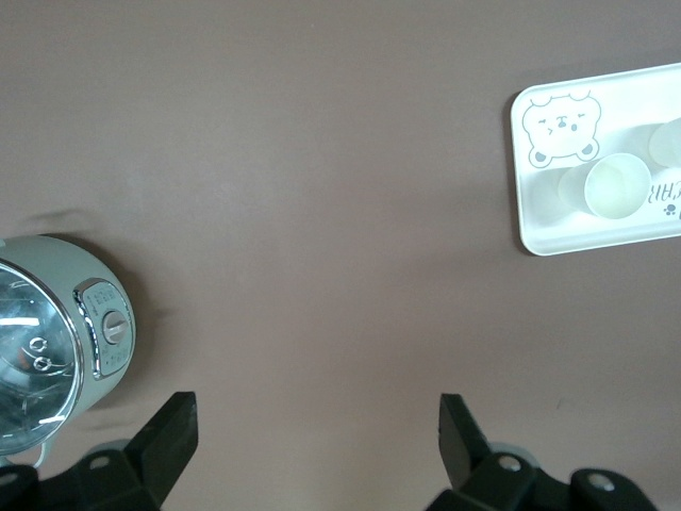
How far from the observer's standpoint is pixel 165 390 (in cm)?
60.4

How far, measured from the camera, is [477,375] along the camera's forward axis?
59.7 centimetres

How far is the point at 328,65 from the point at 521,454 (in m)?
0.621

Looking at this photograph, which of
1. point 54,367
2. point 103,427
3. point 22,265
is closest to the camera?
point 22,265

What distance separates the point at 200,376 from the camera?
0.600 meters

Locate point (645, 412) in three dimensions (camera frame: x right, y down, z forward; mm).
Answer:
(446, 226, 605)

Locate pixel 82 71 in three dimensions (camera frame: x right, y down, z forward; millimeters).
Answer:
(-340, -245, 532)

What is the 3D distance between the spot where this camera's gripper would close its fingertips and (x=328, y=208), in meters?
0.417

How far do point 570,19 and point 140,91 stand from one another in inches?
22.07

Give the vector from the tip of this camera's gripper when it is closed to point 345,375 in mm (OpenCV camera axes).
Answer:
(12, 105, 434)

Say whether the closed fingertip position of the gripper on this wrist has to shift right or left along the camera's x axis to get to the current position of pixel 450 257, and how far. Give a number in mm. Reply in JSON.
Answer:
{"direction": "right", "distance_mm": 158}

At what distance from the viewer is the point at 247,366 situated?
59.7 centimetres

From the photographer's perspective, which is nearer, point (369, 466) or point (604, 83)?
point (604, 83)

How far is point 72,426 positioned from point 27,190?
35.1cm

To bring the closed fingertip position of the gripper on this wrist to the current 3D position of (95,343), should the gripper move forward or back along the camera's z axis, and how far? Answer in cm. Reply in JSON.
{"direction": "forward", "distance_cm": 30.6}

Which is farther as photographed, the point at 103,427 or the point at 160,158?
the point at 103,427

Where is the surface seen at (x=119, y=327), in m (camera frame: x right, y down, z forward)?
(-0.274, 0.082, 0.500)

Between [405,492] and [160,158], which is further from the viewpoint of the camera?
[405,492]

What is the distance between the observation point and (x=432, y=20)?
0.520m

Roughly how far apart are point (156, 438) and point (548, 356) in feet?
1.951

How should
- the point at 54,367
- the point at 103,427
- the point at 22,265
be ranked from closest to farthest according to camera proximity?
the point at 22,265, the point at 54,367, the point at 103,427

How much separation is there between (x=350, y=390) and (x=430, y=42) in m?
0.486

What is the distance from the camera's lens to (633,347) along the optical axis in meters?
0.589

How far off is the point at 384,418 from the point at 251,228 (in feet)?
1.109

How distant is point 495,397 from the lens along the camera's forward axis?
23.72 inches

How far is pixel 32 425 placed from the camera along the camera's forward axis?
503mm

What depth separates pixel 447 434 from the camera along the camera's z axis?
0.138 meters
